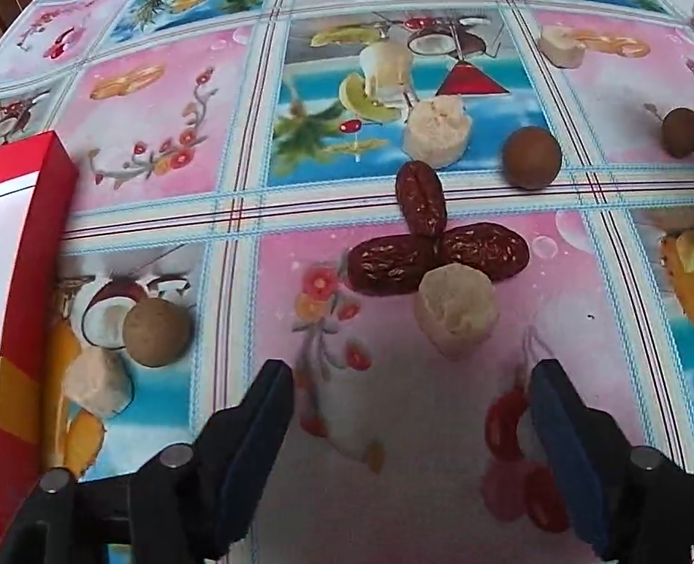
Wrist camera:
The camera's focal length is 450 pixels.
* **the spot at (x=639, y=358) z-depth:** 12.6 cm.
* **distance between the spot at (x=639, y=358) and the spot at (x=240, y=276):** 14.2 cm.
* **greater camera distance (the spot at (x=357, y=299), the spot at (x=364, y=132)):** The spot at (x=364, y=132).
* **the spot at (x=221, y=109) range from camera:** 20.2 cm.
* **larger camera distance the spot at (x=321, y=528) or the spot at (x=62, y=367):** The spot at (x=62, y=367).
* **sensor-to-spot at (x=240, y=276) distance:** 15.9 cm.
